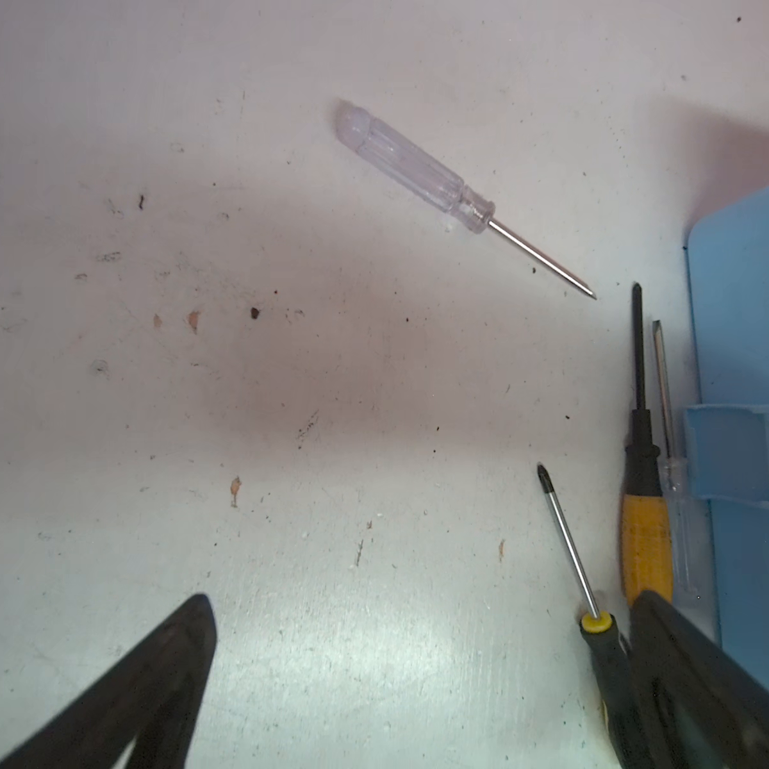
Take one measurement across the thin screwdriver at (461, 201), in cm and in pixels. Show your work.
Real span ≈ 15.2 cm
Opposite edges: (338, 114), (596, 297)
Apparent span = √((596 − 338)² + (297 − 114)²) = 316 px
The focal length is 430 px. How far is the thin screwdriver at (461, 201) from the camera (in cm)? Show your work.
Depth = focal length × real span / apparent span = 430 × 15.2 / 316 = 20.7 cm
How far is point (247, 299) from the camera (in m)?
0.175
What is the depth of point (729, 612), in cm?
23.9
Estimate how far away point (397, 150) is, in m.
0.198
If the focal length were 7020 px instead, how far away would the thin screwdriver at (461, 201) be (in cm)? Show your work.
Depth = focal length × real span / apparent span = 7020 × 15.2 / 316 = 337.7 cm
